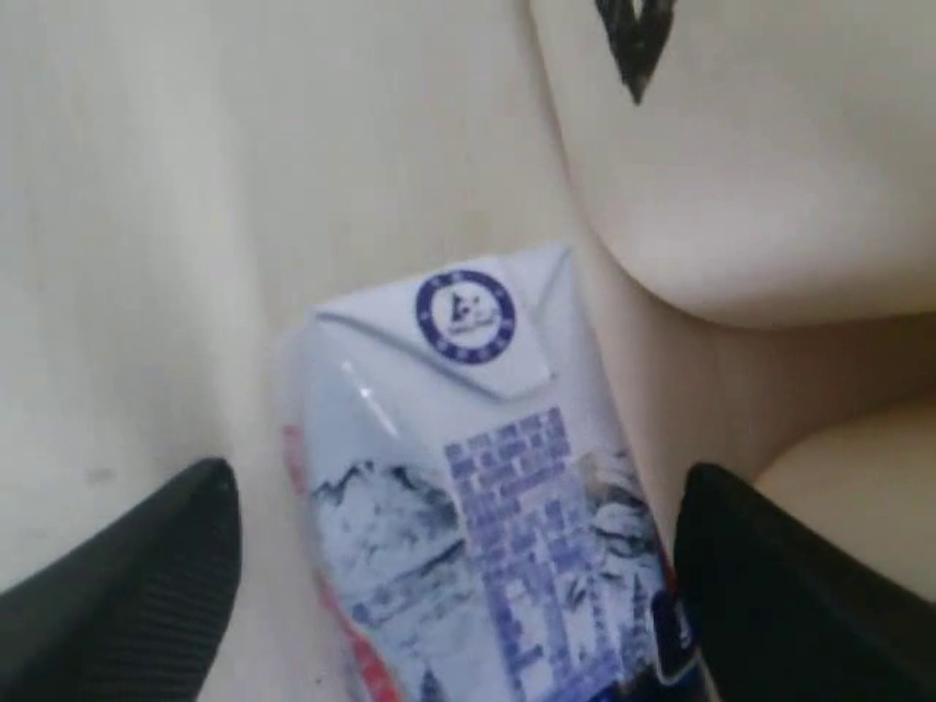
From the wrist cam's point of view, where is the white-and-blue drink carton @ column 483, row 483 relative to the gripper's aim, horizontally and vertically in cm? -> right by 0.2 and up by 2.2
